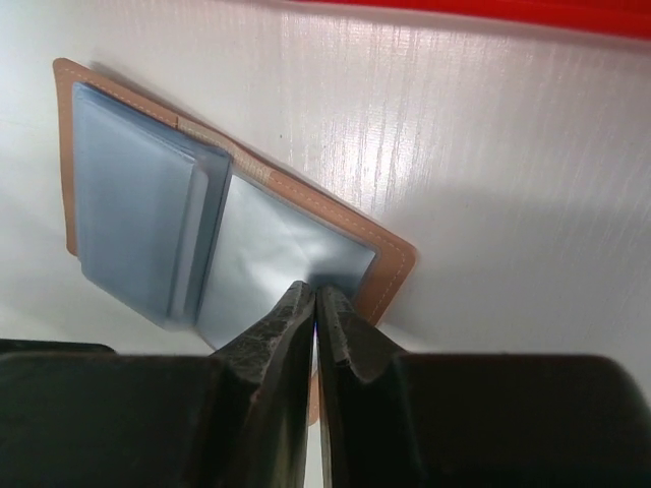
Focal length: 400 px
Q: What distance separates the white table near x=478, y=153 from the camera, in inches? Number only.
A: 5
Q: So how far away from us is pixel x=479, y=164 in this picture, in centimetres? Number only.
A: 12
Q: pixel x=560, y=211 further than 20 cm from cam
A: No.
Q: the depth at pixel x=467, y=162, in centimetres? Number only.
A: 12
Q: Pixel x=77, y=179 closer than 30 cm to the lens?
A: Yes.
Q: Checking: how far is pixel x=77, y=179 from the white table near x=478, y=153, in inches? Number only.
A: 6
